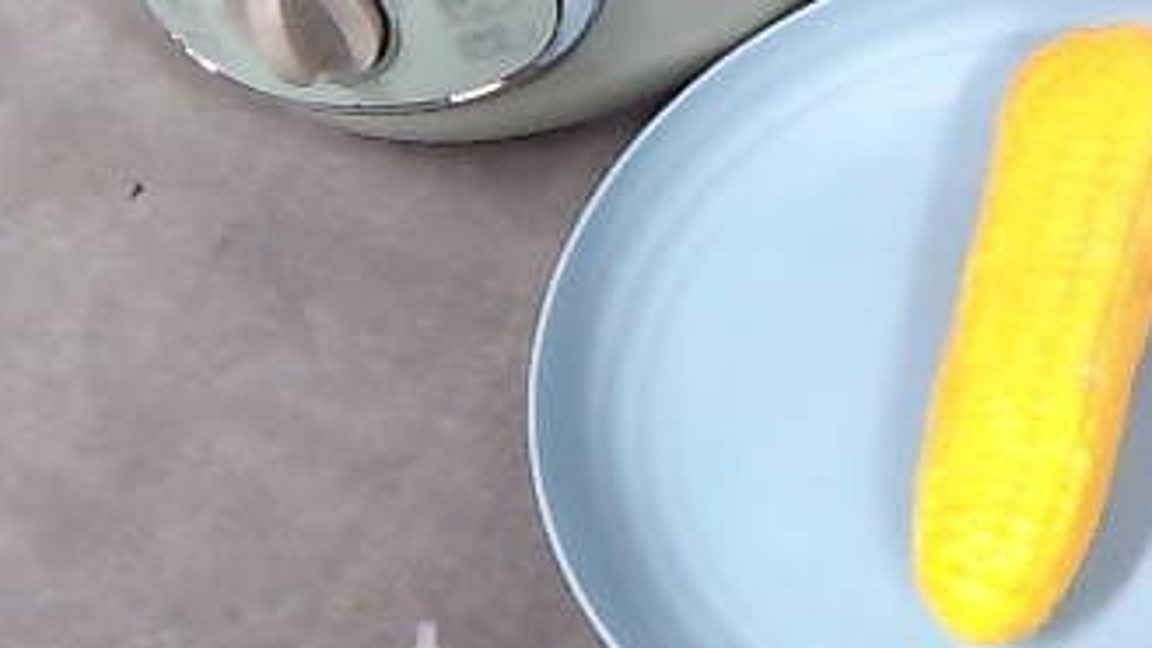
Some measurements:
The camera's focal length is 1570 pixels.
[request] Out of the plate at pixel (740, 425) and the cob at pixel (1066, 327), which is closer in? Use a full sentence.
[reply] For the plate at pixel (740, 425) versus the cob at pixel (1066, 327), closer to the camera is the cob.
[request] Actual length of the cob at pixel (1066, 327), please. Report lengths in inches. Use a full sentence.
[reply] Along its longest axis, the cob at pixel (1066, 327) measures 5 inches.
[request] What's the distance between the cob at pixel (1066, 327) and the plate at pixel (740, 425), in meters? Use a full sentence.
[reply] Going straight from the cob at pixel (1066, 327) to the plate at pixel (740, 425) covers 0.08 meters.
